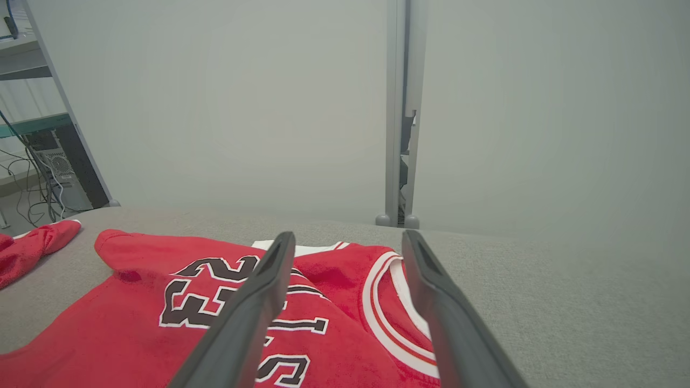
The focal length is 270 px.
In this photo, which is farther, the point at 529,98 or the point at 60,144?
the point at 60,144

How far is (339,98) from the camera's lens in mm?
600

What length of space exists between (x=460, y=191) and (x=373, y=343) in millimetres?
512

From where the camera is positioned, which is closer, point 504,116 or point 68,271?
point 68,271

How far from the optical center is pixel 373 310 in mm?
231

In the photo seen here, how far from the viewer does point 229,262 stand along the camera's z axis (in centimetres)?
25.6

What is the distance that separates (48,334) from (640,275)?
0.61 m

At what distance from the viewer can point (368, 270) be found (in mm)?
268

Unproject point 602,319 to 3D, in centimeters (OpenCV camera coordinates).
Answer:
(23.8, 11.6, 23.2)

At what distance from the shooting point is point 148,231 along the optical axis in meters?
0.41

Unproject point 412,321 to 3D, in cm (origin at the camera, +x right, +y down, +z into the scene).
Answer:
(5.8, 10.8, 22.2)

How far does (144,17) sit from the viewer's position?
24.22 inches

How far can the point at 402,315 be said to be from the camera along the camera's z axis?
22.8cm

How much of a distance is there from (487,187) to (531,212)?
11.6cm

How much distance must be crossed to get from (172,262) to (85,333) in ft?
0.28

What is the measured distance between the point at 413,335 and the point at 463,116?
0.49 metres

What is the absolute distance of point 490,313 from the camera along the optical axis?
24.1cm

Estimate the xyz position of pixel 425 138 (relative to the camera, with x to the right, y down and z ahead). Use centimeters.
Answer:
(18.5, -12.2, 60.1)

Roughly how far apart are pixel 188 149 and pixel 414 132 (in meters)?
0.62

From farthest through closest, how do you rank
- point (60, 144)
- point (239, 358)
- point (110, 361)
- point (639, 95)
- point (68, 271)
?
point (60, 144) → point (639, 95) → point (68, 271) → point (110, 361) → point (239, 358)

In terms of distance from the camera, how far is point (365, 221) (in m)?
0.72

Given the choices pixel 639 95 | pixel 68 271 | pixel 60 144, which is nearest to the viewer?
pixel 68 271

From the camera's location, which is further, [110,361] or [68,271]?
[68,271]
